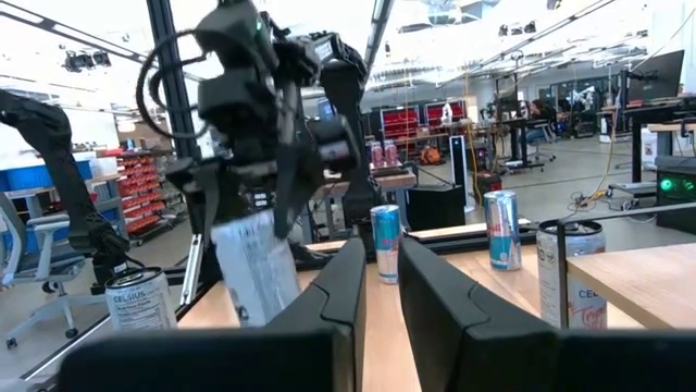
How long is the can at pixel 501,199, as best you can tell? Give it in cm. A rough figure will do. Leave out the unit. 14
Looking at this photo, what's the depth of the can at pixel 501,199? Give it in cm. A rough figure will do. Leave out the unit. 60
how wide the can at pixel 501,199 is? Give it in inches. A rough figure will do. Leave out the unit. 2
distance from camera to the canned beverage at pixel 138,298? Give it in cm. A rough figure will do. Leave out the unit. 35
